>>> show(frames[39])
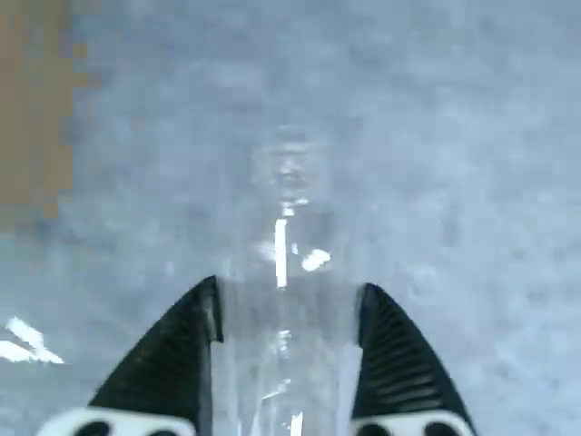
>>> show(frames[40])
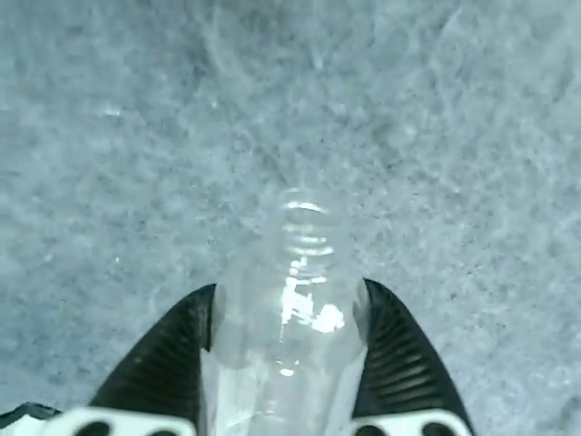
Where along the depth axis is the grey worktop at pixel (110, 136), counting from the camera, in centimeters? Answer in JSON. {"estimate_cm": 14.6}
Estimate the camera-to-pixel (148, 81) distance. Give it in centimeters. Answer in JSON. {"estimate_cm": 14.1}
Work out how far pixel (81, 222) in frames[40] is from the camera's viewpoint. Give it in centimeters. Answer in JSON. {"estimate_cm": 15.5}
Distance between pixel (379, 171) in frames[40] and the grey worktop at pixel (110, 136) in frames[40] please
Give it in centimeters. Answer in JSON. {"estimate_cm": 9.9}
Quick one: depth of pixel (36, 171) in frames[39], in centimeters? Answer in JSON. {"estimate_cm": 11.8}
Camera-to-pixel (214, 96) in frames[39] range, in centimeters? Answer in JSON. {"estimate_cm": 10.5}
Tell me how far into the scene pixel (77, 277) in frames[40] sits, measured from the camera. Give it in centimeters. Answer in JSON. {"estimate_cm": 16.2}
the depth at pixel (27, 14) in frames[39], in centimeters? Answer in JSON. {"estimate_cm": 9.9}
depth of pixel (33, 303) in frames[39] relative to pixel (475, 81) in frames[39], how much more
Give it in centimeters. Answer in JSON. {"estimate_cm": 4.3}
